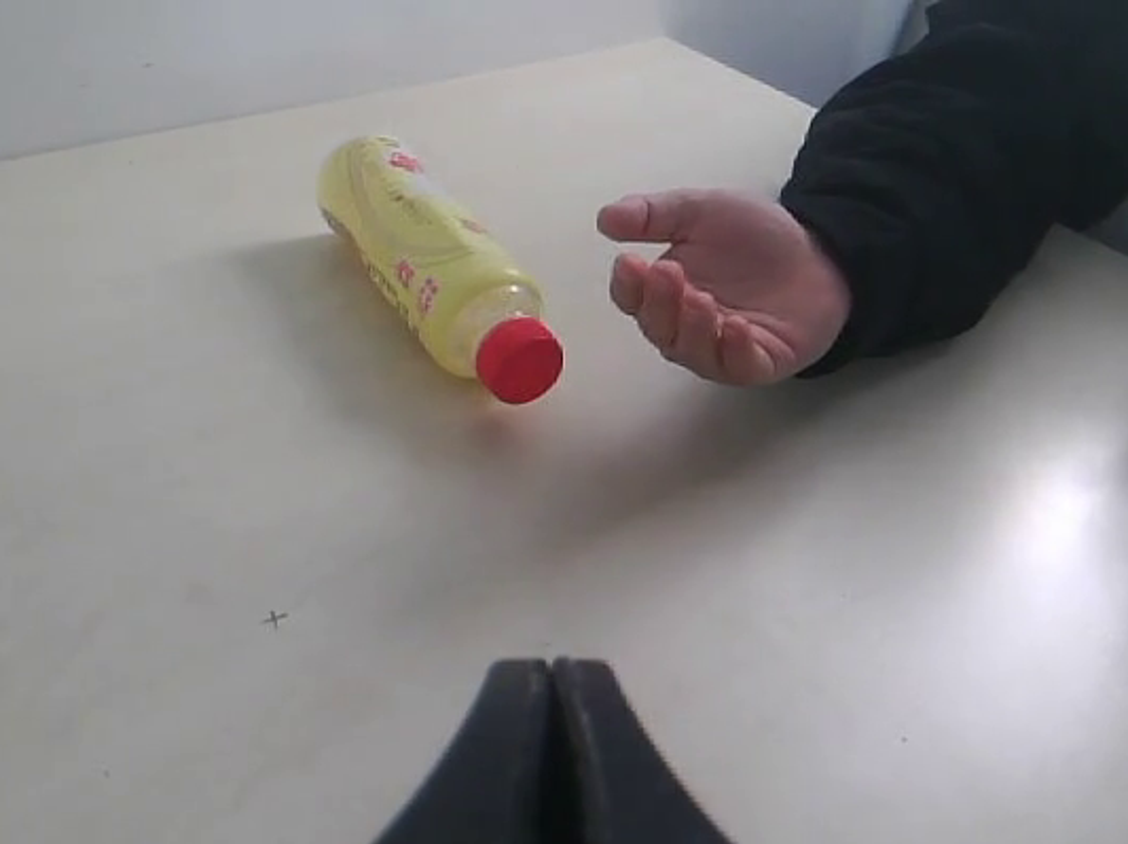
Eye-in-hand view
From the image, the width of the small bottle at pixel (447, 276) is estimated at 59 millimeters.
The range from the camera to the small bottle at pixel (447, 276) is 504 millimeters.
